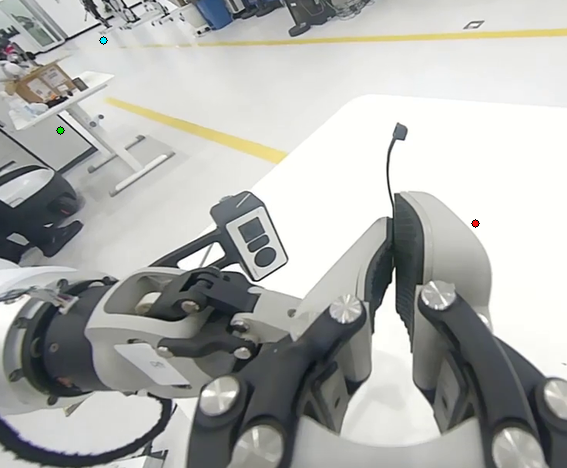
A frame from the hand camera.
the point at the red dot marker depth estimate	36 cm
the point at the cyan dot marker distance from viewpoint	622 cm
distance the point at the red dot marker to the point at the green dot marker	371 cm
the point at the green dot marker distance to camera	343 cm
